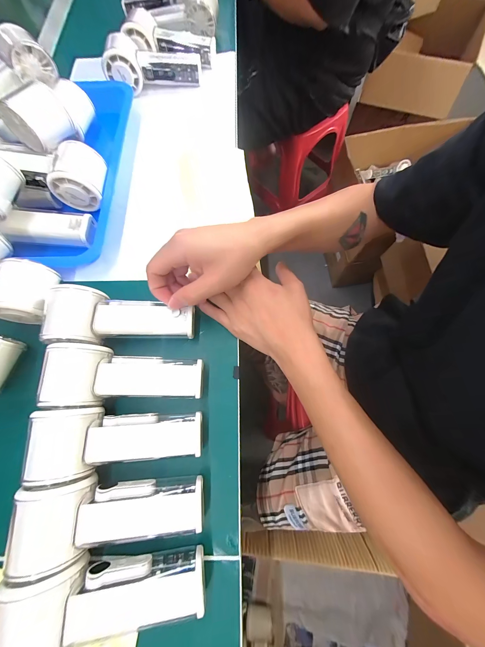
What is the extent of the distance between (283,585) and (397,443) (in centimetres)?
60.5

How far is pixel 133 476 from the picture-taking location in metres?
0.224

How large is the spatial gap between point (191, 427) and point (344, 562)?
0.495 meters

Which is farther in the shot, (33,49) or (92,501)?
(33,49)

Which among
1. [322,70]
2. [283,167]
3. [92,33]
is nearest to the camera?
[92,33]

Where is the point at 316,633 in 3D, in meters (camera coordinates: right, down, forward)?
(0.186, 0.781, 0.592)

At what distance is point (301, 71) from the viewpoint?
2.072ft

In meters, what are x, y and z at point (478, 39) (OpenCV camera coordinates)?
(1.081, -1.298, 1.076)

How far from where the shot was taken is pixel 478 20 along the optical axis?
108.3 centimetres

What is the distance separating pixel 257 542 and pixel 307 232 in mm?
587

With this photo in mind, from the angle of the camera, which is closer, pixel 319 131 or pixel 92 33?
pixel 92 33

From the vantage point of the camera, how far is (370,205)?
292 mm

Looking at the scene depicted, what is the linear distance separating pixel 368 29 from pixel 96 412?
0.989 m

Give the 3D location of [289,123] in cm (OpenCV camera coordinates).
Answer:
(15.0, -63.7, 75.1)

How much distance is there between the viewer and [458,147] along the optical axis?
0.225m

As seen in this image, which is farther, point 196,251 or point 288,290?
point 288,290

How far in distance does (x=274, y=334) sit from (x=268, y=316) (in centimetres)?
1.9

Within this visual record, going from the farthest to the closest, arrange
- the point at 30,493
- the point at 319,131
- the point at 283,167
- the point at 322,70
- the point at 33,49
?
1. the point at 283,167
2. the point at 319,131
3. the point at 322,70
4. the point at 33,49
5. the point at 30,493

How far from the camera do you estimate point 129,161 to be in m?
0.339

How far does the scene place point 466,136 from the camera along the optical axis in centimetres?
22.1

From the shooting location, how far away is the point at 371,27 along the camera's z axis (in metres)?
0.578

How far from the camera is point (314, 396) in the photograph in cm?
20.8

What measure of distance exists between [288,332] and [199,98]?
48.0 cm
